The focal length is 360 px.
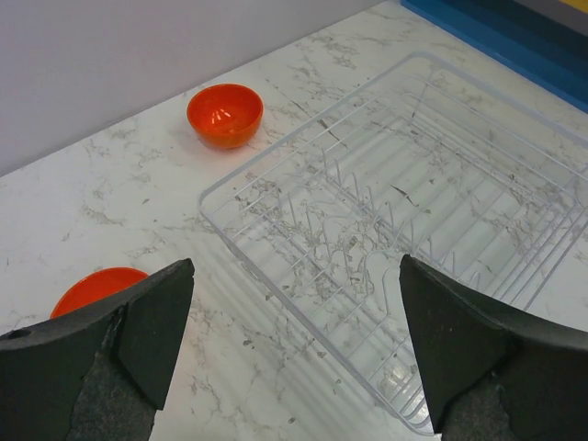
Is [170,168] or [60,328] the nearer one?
[60,328]

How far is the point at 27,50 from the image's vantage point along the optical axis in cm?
44.8

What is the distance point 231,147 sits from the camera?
54.2 centimetres

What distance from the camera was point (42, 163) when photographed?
54.0 centimetres

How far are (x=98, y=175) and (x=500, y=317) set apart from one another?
572mm

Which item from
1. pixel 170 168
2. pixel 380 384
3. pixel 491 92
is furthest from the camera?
pixel 491 92

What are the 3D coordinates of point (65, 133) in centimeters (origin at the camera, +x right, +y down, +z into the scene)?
(-36.1, -13.6, 55.0)

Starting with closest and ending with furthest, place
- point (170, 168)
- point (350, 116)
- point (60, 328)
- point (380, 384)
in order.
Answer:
point (60, 328) → point (380, 384) → point (170, 168) → point (350, 116)

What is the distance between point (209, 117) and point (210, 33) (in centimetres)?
15.6

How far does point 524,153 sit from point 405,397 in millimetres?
431

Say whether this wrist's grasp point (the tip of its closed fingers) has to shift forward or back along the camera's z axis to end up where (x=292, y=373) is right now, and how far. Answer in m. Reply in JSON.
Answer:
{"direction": "forward", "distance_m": 0.246}

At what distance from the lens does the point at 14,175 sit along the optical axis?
20.75 inches

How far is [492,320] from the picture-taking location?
0.271 ft

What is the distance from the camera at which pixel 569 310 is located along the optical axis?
44.0 cm

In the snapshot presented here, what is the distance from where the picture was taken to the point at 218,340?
0.412 meters

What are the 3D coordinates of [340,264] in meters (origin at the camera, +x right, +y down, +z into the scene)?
(0.053, 0.055, 0.465)

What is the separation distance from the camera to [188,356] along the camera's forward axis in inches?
15.83

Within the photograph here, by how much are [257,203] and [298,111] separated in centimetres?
19.8

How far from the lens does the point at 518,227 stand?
0.500m

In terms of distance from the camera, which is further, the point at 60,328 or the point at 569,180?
the point at 569,180

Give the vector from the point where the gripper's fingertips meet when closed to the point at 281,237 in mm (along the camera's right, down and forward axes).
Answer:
(-22, 2, 335)

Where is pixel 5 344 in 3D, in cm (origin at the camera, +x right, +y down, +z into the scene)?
(-5.6, 2.3, 6.8)

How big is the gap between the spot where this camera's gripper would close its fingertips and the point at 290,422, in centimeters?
29.1

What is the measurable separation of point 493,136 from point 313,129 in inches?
11.76

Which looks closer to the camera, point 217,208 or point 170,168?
point 217,208

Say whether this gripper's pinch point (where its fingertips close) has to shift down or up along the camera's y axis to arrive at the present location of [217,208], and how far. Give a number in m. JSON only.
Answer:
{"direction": "up", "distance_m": 0.038}

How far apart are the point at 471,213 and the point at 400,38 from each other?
0.428 metres
